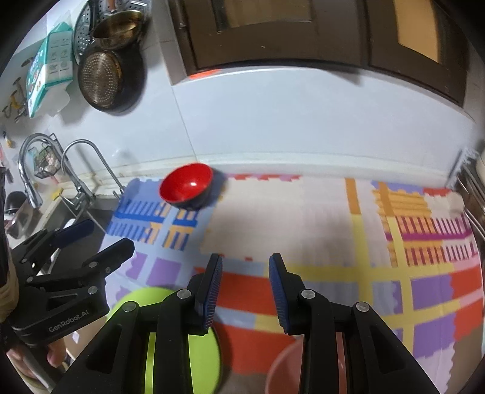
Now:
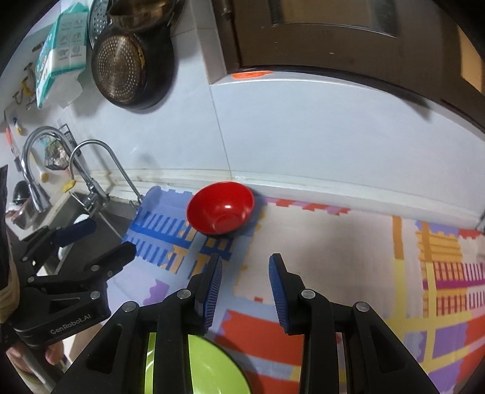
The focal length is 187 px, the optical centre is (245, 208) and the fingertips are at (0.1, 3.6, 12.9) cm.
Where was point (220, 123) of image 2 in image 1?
[183, 116]
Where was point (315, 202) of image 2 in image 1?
[269, 173]
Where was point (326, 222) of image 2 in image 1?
[281, 189]
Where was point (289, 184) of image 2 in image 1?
[245, 159]
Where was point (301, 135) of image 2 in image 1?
[247, 116]
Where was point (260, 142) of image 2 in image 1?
[216, 127]
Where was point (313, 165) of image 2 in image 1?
[261, 140]
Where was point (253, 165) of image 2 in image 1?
[213, 149]
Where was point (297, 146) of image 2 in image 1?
[245, 126]
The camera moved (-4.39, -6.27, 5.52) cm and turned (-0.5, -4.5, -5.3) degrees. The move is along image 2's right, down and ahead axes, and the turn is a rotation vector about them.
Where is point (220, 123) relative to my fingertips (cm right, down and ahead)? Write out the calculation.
Same point in image 1: (183, 116)
Lens distortion: too large to triangulate
Depth by eye ≈ 30.2 cm
Right of the camera ≈ -4.3 cm
Down from the camera ≈ -15.0 cm
From the fingertips = (right, down, depth) - fingertips = (-4.3, -15.0, 30.2) - (0.1, 3.6, 12.9) = (-4.4, -18.6, 17.3) cm
Between the fingers? no
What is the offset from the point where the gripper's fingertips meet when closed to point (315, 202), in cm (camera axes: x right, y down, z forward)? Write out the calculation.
Same point in image 1: (269, 173)
Lens distortion: too large to triangulate
Depth by eye ≈ 35.0 cm
Right of the camera ≈ 13.8 cm
Down from the camera ≈ -1.1 cm
From the fingertips = (right, down, depth) - fingertips = (13.8, -1.1, 35.0) - (0.1, 3.6, 12.9) = (13.7, -4.7, 22.1) cm
Between the fingers? no
